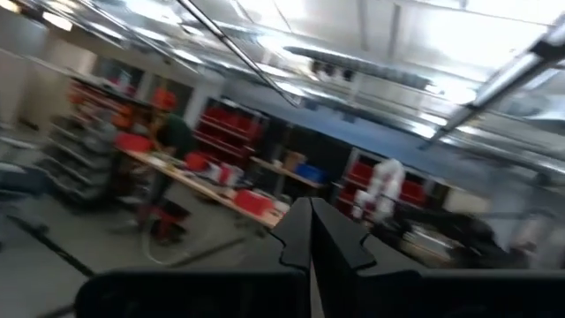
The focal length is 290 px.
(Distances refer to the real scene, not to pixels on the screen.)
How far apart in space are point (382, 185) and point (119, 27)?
4.717 metres

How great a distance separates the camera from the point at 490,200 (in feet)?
13.560

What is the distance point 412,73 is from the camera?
131.35 inches

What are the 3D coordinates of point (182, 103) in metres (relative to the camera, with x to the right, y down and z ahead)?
(-1.705, -0.968, 4.767)

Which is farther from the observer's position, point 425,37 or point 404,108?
point 404,108

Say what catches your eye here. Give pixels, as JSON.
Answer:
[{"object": "person", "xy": [172, 132]}]

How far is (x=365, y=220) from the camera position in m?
2.355

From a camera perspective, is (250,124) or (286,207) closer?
(286,207)

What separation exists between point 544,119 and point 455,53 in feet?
4.009

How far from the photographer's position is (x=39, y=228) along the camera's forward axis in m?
2.183

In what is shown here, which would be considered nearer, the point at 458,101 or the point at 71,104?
the point at 71,104

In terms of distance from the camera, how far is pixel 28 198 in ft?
6.599

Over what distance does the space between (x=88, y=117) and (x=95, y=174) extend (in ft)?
1.931

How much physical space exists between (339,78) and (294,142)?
116.7 cm

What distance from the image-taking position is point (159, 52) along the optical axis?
190.87 inches

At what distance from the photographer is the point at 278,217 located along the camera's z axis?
2.322m

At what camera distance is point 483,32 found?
2.486 m

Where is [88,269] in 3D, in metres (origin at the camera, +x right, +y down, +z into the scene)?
(-1.365, 0.754, 1.974)
